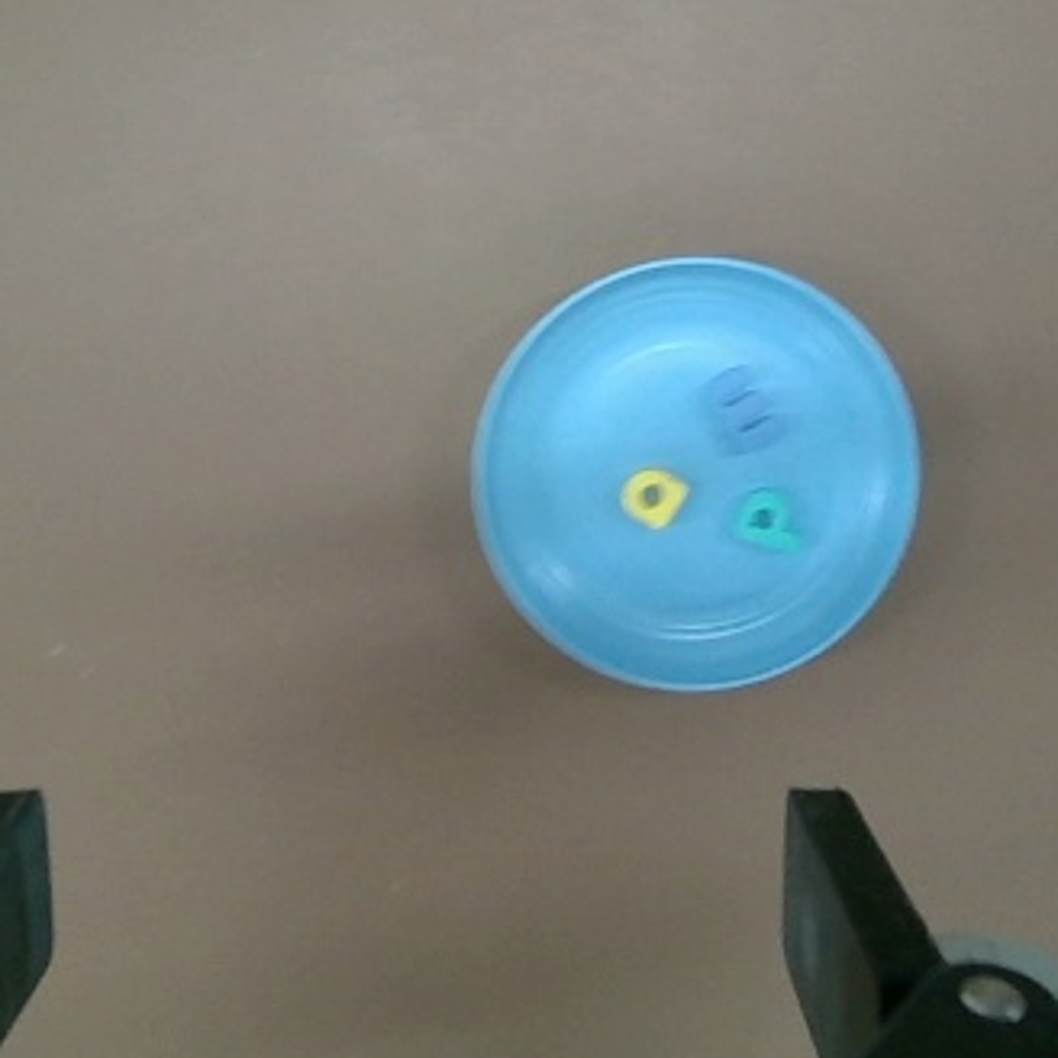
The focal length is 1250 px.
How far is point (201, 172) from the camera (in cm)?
58.5
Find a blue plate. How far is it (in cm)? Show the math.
Pixel: (695, 437)
Edges: (475, 474), (917, 474)
Span in the image = 917 − 475 = 442 px
Actual span ≈ 19.7 cm
Distance = focal length × actual span ÷ span in the image = 1250 × 19.7 ÷ 442 = 55.7 cm
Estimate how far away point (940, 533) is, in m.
0.583
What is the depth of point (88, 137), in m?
0.586
